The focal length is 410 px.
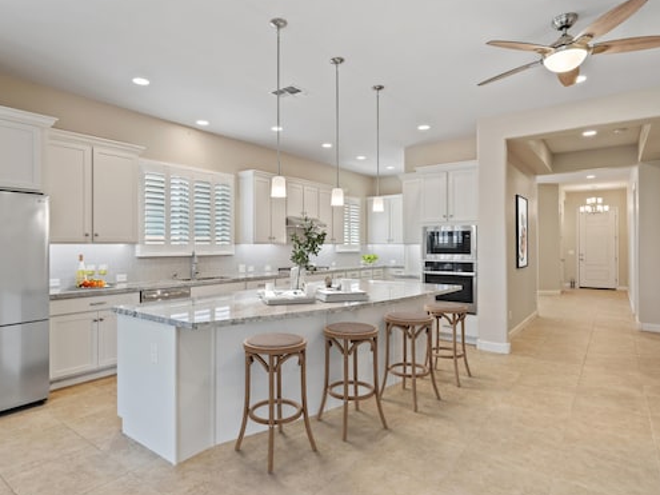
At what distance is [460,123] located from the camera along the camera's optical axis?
5581 millimetres

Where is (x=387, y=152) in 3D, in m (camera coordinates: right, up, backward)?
(0.98, 1.64, -7.17)

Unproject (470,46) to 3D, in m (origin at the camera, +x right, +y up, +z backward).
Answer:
(1.13, 1.63, -3.39)

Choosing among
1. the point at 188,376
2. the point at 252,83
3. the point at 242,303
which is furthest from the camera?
the point at 252,83

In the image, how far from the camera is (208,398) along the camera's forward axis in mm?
2739

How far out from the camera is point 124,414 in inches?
115

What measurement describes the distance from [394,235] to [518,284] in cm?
274

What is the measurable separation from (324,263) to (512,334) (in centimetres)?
358

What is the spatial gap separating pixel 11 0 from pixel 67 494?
309cm

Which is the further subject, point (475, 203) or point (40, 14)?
point (475, 203)

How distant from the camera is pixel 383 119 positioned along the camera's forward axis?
17.5ft

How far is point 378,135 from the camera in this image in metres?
6.06

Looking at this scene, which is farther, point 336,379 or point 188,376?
point 336,379

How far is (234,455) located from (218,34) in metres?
3.03

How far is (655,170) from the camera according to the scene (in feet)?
21.5

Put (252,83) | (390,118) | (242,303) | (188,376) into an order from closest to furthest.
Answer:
(188,376) → (242,303) → (252,83) → (390,118)

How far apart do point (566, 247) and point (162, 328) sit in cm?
1327

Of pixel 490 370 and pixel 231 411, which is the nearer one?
pixel 231 411

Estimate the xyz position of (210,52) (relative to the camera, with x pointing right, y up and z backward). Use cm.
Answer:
(-101, 163, -338)

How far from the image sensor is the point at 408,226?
6.67 meters

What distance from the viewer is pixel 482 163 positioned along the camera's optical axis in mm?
5386

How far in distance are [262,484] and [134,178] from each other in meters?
3.60

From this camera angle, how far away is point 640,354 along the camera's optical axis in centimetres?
536
